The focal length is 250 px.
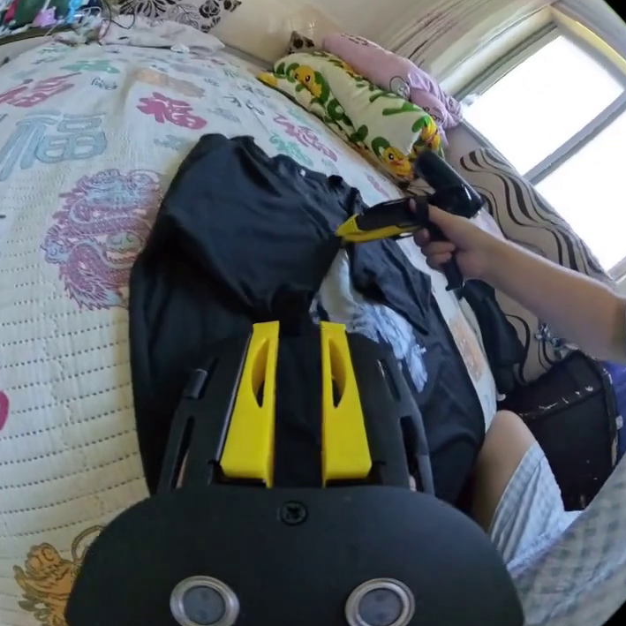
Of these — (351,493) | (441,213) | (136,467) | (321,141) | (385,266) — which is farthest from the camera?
(321,141)

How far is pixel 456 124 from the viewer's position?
957 millimetres

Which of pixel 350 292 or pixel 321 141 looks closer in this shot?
pixel 350 292

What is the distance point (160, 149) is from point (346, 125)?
93.8 centimetres

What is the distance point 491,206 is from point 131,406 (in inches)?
46.25

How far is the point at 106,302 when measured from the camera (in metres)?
0.124

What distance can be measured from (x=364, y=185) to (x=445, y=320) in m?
0.394

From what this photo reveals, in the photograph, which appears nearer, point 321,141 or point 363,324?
point 363,324

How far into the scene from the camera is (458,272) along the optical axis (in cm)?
25.2

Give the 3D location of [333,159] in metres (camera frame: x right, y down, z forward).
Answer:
(0.055, -0.390, 0.559)

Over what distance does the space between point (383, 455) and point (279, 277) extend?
0.185 meters

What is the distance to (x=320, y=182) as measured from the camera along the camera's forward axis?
1.282 feet

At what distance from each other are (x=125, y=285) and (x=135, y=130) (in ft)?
0.766

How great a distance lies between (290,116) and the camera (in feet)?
1.914

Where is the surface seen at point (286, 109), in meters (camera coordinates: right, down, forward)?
(-0.076, -0.647, 0.624)

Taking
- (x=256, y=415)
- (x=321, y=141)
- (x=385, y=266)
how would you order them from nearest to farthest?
(x=256, y=415) < (x=385, y=266) < (x=321, y=141)

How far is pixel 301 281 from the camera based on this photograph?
0.238 metres

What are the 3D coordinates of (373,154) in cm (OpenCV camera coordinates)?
(25.4, -65.6, 88.7)

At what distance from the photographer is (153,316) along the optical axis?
0.464ft

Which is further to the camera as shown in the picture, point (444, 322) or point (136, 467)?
point (444, 322)

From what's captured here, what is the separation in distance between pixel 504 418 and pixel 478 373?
131 mm

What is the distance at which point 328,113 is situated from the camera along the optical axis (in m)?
0.847

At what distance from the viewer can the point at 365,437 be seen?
0.222 feet
